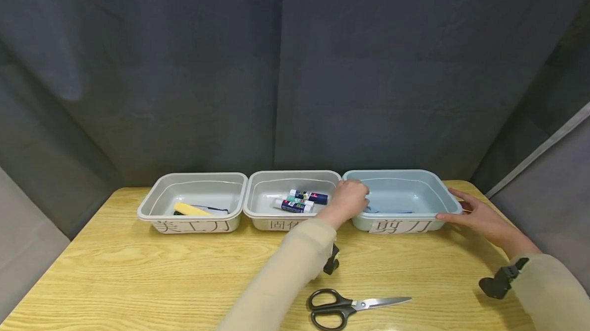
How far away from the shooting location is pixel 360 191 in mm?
467

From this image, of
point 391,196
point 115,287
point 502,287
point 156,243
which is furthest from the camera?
point 391,196

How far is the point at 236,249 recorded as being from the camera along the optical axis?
1.675 ft

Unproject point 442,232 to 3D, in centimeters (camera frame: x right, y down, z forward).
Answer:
(32.0, 16.2, 54.1)

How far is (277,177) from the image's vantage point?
624mm

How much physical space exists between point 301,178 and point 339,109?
8.51 inches

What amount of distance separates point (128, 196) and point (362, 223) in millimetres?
619

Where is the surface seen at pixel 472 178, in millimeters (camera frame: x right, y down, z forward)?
(476, 40, 675)

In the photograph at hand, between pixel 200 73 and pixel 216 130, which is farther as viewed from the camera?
pixel 216 130

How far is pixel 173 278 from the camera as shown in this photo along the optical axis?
0.458 meters

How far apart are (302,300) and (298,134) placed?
1.168ft

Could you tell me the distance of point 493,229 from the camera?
0.428 metres

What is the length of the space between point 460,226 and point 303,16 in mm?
559

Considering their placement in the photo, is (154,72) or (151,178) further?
(151,178)

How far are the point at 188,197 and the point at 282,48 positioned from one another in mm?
455

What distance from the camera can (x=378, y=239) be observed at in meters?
0.526

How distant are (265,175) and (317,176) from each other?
0.130m

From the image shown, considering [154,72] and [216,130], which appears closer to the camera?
[154,72]

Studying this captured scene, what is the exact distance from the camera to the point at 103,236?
543mm

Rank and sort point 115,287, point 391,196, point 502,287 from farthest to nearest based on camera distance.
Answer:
point 391,196
point 115,287
point 502,287

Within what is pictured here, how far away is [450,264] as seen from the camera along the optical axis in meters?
0.478

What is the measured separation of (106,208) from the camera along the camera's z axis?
615mm

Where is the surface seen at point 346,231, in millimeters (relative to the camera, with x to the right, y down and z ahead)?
(115, 163, 548)
